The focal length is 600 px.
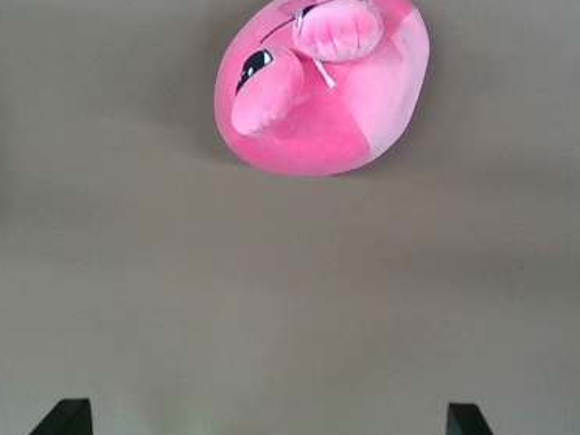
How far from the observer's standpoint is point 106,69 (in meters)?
0.566

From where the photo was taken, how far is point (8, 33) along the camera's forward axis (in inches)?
22.01

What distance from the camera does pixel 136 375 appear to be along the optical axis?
690 millimetres

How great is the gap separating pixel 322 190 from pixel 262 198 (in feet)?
0.200

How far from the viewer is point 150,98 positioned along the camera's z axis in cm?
57.4

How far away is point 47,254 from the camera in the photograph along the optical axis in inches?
25.23

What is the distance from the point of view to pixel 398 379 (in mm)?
674

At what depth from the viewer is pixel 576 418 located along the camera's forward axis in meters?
0.681

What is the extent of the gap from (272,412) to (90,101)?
39.5 centimetres

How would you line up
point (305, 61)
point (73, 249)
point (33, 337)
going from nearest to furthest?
point (305, 61) → point (73, 249) → point (33, 337)

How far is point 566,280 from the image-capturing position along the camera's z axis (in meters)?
0.618

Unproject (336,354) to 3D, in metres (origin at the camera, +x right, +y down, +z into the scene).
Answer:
(0.052, 0.151, 0.666)

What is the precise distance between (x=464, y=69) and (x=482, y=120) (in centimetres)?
5.3

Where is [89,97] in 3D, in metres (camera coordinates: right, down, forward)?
(-0.190, -0.115, 0.577)

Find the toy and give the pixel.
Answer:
(321, 80)

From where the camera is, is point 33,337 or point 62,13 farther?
point 33,337

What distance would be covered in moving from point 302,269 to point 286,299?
39 millimetres

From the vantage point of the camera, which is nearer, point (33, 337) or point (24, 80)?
point (24, 80)
